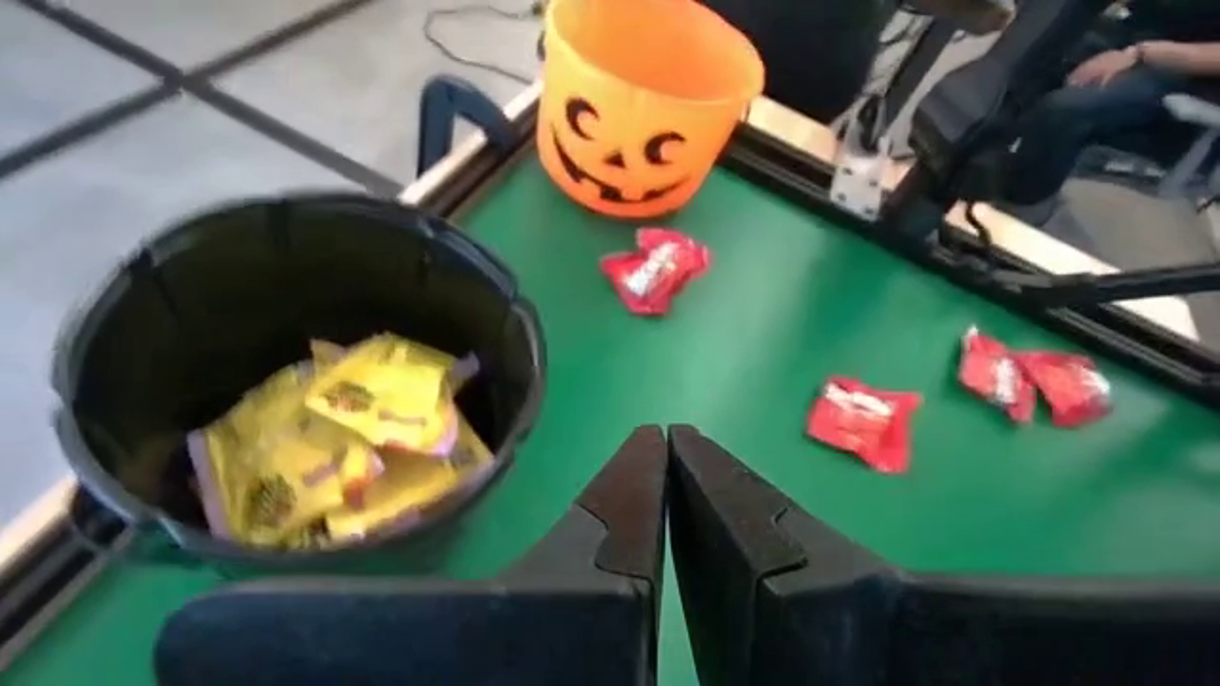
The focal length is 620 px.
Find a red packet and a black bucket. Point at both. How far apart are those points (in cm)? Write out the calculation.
Red packet: pixel (988, 370), depth ≈ 53.1 cm
Black bucket: pixel (277, 273), depth ≈ 30.7 cm
Difference in the image plane ≈ 49.6 cm
Depth difference = 53.1 − 30.7 = 22.4 cm
Total distance = √(difference in the image plane² + depth difference²) = √(49.6² + 22.4²) = 54.4 cm
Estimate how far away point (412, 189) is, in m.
0.49
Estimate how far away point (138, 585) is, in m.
0.29
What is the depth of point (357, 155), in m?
1.76
